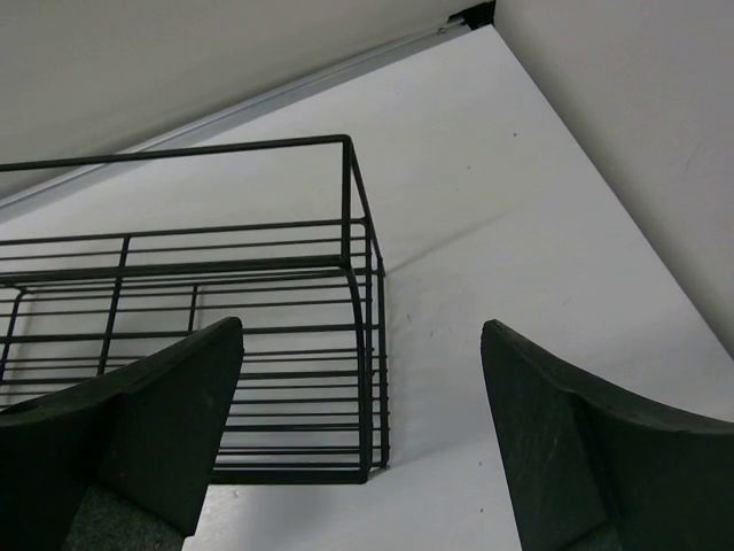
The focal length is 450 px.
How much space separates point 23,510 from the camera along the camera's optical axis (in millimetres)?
63

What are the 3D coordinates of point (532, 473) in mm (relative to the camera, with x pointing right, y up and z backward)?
(34, -44, -98)

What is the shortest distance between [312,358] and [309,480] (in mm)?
181

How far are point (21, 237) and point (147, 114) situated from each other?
0.725 ft

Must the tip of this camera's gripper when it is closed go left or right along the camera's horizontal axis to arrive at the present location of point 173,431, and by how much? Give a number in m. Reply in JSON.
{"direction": "left", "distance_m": 0.040}

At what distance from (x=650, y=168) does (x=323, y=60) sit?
1.388 feet

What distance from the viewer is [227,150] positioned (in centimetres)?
27.8

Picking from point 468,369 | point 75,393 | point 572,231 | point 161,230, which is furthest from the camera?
point 161,230

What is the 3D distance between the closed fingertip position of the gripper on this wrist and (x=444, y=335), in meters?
0.33

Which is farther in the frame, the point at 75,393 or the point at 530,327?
the point at 530,327

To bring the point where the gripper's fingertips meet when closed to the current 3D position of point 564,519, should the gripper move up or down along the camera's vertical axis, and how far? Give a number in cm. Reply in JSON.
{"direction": "down", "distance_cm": 2.6}

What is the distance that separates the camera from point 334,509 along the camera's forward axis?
0.42m

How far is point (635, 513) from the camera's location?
62 mm

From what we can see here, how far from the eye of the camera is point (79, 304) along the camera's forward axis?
0.52 m

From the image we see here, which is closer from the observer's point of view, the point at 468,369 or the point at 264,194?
the point at 468,369

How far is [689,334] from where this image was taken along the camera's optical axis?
1.439 ft

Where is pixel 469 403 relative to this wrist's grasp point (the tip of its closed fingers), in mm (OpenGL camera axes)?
(96, -109, -289)

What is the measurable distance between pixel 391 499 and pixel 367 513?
2.5cm

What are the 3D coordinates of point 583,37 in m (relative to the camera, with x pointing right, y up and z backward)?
(0.219, 0.250, -0.474)

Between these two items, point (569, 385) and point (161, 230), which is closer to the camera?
point (569, 385)

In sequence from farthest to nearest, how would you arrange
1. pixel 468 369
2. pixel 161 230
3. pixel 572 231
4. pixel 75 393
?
pixel 161 230 > pixel 572 231 > pixel 468 369 > pixel 75 393

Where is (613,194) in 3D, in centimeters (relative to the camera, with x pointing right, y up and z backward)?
(26.3, 8.6, -49.9)

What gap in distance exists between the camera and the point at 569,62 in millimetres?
512

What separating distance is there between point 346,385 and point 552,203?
299mm

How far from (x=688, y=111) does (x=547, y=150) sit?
0.524ft

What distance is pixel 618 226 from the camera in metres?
0.48

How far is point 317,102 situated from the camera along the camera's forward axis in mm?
586
